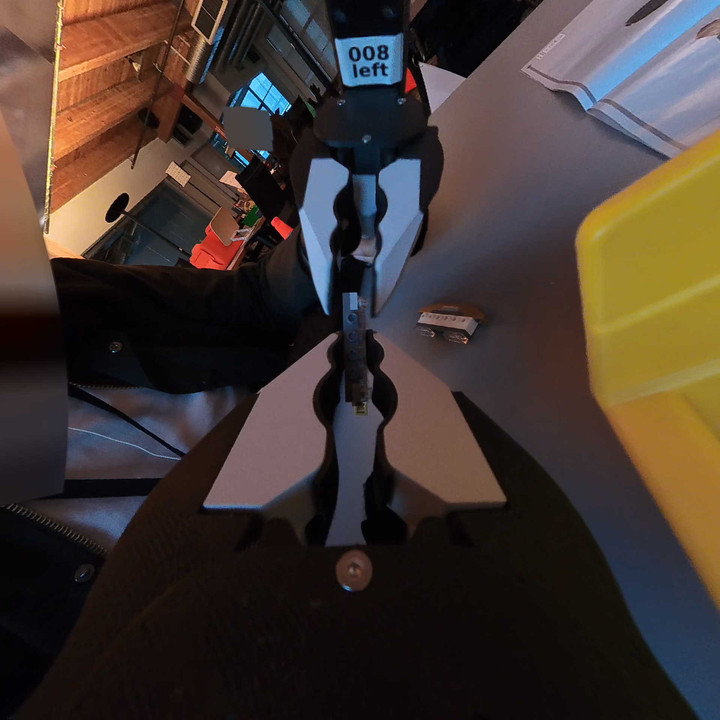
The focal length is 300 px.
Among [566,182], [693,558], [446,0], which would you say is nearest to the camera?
[693,558]

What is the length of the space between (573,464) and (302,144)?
23.2 cm

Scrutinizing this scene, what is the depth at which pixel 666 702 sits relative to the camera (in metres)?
0.041

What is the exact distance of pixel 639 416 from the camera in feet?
0.255

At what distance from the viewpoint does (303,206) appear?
0.583 ft

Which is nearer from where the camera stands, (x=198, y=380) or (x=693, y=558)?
(x=693, y=558)

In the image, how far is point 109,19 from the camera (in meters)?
3.971

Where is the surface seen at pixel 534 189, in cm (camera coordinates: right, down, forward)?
(13.3, -13.0, 23.0)

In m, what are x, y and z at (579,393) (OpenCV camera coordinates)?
(0.099, 0.015, 0.137)

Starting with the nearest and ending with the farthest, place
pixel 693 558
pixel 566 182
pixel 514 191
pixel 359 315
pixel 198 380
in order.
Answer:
pixel 693 558, pixel 359 315, pixel 566 182, pixel 514 191, pixel 198 380

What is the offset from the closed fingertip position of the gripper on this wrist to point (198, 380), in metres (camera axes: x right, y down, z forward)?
(-0.191, 0.037, 0.206)

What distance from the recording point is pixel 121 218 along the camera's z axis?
4759 mm

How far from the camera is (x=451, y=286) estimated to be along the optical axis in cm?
24.4

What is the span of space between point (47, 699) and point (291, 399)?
6.5 cm

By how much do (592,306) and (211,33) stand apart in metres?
7.195

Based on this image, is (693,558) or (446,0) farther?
(446,0)

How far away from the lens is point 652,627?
0.297 ft

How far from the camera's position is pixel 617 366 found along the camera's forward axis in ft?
0.246

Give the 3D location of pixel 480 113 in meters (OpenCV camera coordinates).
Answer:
(0.150, -0.306, 0.375)

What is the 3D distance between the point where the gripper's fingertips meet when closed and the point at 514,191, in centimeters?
20.0

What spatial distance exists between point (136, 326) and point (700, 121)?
47.8 cm

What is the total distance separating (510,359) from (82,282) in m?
0.430

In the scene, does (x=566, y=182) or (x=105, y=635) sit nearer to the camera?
(x=105, y=635)

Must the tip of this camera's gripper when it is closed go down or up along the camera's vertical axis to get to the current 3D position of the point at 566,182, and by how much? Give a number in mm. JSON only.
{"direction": "up", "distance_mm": 110}

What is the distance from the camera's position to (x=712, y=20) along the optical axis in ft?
0.610

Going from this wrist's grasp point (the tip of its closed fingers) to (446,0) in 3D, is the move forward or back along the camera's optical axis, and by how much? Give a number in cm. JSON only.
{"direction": "forward", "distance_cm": 101.4}

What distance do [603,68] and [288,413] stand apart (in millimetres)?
338
